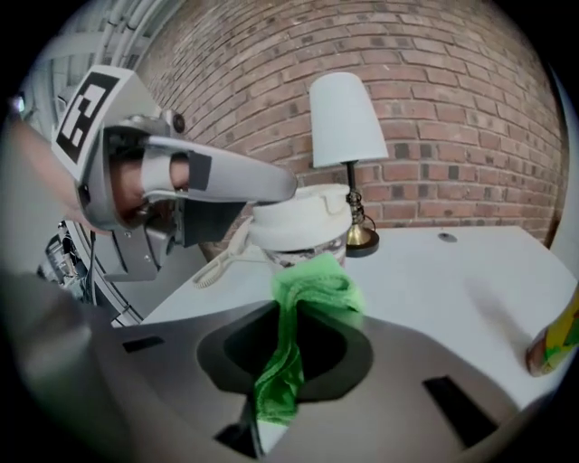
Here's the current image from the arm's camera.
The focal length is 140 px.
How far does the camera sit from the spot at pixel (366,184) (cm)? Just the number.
36.5

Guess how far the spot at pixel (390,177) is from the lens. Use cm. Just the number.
33.2

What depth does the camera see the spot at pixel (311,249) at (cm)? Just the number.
9.7

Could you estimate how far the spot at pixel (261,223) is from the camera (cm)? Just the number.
9.4

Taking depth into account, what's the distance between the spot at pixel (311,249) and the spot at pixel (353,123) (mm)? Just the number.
225

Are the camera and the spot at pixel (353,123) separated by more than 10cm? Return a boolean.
True

